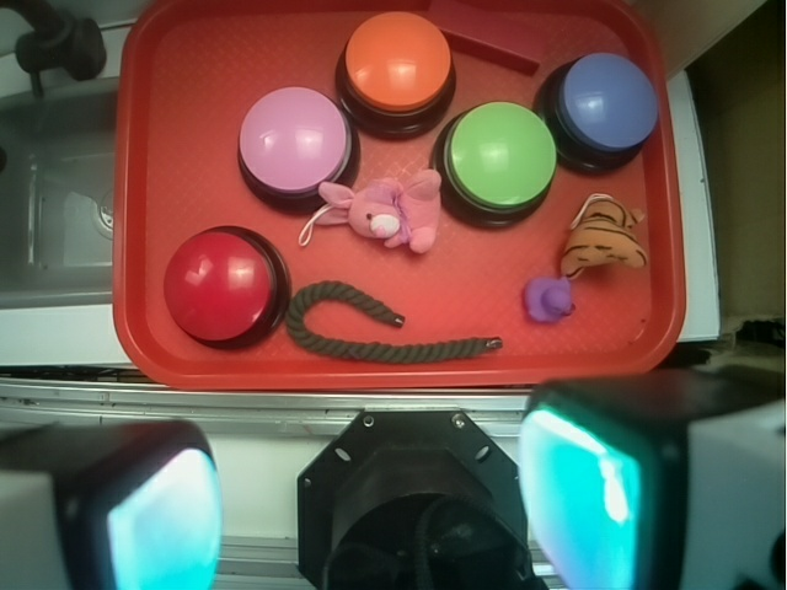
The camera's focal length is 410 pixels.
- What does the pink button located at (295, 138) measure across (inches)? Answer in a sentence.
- Edge to edge, the pink button located at (295, 138) spans 2.8 in.
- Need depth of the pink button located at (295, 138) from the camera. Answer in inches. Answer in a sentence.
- The distance from the camera to the pink button located at (295, 138) is 10.1 in.
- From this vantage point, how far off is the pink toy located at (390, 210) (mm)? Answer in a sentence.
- The distance between the lens and the pink toy located at (390, 210) is 262 mm.
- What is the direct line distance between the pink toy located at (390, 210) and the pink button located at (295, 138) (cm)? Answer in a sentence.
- In the real scene, the pink toy located at (390, 210) and the pink button located at (295, 138) are separated by 7.6 cm, point to point.
